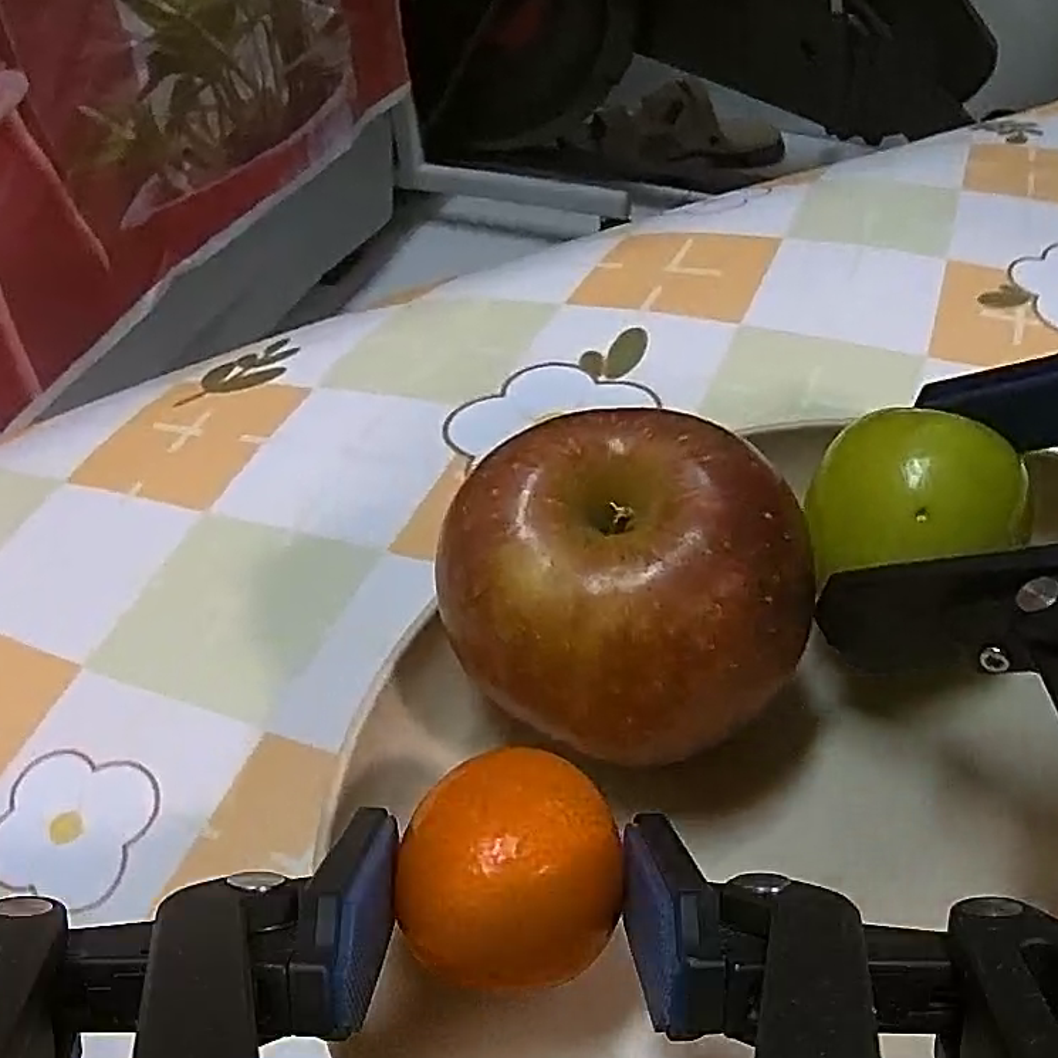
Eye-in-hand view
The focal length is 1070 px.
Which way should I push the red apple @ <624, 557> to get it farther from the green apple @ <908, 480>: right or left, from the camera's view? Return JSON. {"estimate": "left"}
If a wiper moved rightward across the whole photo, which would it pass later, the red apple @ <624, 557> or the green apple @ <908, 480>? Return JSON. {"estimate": "the green apple"}
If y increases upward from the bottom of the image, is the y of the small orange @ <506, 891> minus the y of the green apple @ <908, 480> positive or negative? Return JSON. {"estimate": "negative"}
